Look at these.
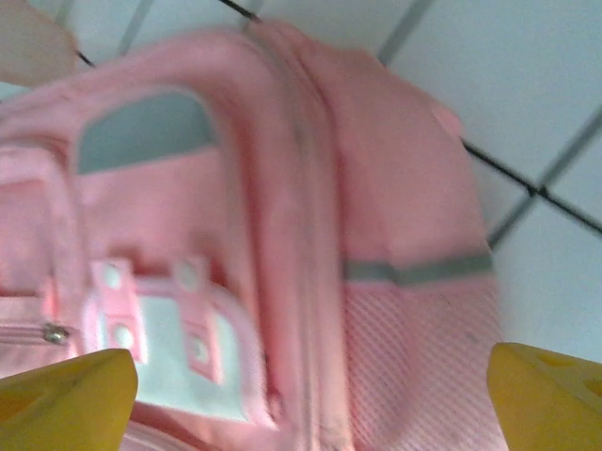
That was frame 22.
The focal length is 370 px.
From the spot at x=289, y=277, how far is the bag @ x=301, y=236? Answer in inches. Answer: 0.7
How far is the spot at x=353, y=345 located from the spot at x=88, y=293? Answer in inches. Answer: 5.9
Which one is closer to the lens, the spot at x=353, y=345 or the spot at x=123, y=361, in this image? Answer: spot at x=123, y=361
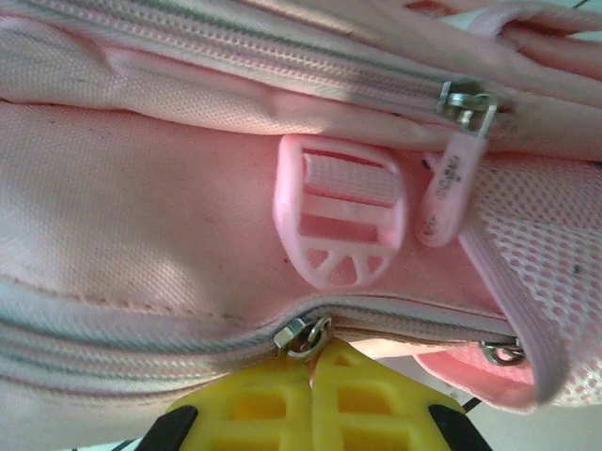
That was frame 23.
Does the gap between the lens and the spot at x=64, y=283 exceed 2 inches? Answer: Yes
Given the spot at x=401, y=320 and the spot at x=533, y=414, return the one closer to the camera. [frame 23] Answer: spot at x=401, y=320
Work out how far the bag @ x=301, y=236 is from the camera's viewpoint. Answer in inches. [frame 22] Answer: 6.2
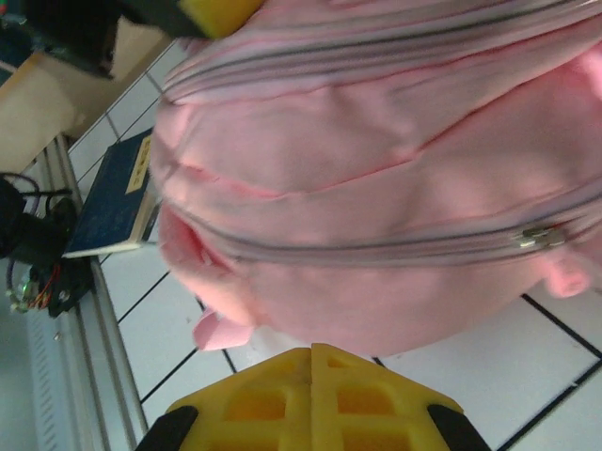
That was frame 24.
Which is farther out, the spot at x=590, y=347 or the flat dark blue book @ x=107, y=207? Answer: flat dark blue book @ x=107, y=207
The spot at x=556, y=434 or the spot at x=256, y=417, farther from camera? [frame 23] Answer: spot at x=556, y=434
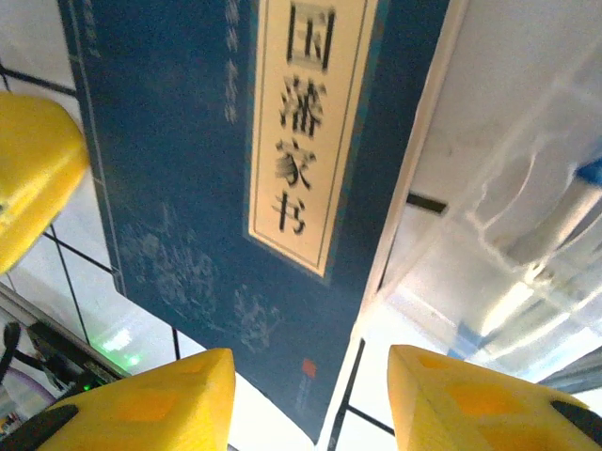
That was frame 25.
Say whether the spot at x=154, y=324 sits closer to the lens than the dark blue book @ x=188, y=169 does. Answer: No
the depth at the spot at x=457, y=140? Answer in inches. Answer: 3.5
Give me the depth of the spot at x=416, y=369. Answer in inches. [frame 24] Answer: 9.7
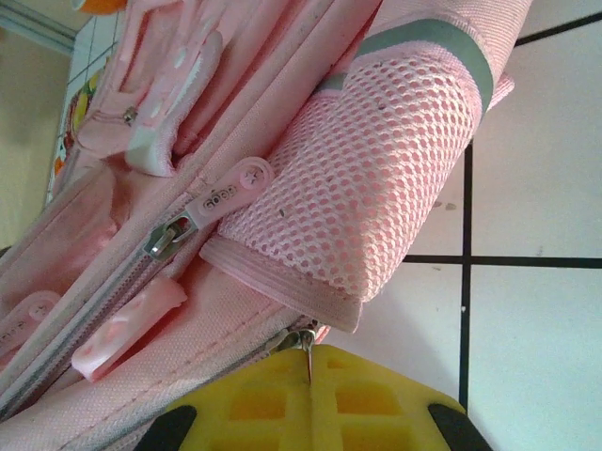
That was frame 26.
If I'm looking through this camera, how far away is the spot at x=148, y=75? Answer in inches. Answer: 11.0
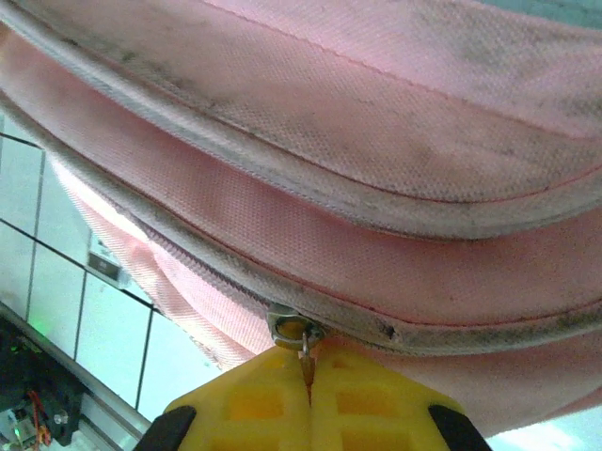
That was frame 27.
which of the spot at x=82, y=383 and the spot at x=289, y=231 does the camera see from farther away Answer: spot at x=82, y=383
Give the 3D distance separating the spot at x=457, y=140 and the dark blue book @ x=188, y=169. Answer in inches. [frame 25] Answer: 3.3
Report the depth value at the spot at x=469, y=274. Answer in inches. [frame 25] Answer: 4.0
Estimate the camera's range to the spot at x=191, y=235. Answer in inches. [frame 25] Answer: 5.5
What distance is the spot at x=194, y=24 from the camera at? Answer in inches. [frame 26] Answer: 9.5
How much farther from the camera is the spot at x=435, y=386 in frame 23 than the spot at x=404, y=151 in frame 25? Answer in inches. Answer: 5.1
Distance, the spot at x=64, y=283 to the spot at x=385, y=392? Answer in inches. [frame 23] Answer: 2.7
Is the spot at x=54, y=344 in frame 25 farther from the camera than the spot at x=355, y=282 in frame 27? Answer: Yes
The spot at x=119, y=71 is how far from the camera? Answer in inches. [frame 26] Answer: 12.0
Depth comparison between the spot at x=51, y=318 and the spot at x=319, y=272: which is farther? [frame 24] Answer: spot at x=51, y=318
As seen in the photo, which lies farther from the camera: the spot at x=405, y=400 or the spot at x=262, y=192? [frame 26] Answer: spot at x=262, y=192
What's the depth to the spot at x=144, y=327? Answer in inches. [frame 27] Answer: 12.4
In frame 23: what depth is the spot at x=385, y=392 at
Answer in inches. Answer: 2.7
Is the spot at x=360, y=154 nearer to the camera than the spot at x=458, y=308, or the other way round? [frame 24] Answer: spot at x=360, y=154
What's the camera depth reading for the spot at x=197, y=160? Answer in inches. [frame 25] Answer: 4.7
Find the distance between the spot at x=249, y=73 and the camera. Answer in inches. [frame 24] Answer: 5.9
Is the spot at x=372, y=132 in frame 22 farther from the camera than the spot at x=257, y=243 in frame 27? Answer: Yes
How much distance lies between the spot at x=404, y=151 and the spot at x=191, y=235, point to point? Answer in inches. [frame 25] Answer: 3.4
